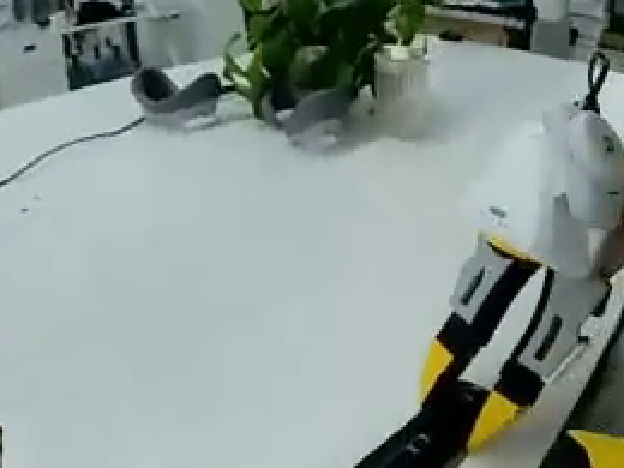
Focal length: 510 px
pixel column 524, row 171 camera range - 8.4in
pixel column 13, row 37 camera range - 85.9in
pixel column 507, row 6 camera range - 65.6in
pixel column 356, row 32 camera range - 29.2in
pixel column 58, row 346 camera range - 14.4in
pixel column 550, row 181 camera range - 7.9in
